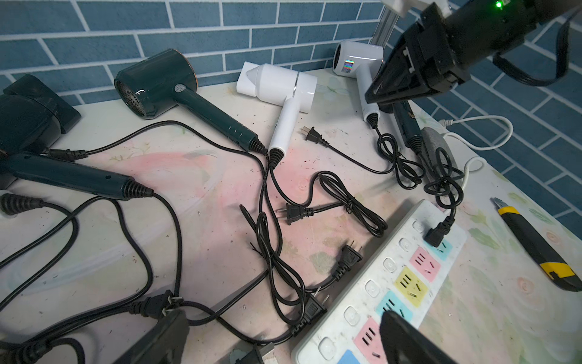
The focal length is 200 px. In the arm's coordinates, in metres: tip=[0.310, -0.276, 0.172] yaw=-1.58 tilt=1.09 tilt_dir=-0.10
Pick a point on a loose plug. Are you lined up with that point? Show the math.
Loose plug: at (311, 309)
Going straight down, the gripper lands at: (258, 332)
Error right in the image ≈ 0.058 m
Error up in the image ≈ 0.021 m
Image right, in the arm's axes = (cos(yaw), sin(yaw)) = (cos(-1.58), sin(-1.58)) = (-0.009, -1.000)
Image up, in the arm's axes = (-sin(yaw), cos(yaw)) = (1.000, -0.009)
Move = error right × image right + error up × image up = 0.058 × (-0.009, -1.000) + 0.021 × (1.000, -0.009) = (0.020, -0.058) m
Target = tip + move = (0.310, -0.276) + (0.020, -0.058) = (0.330, -0.334) m
Distance to move = √(0.020² + (-0.058)²) = 0.061 m
Lined up (within 0.02 m)? 0.061 ≥ 0.02, so no
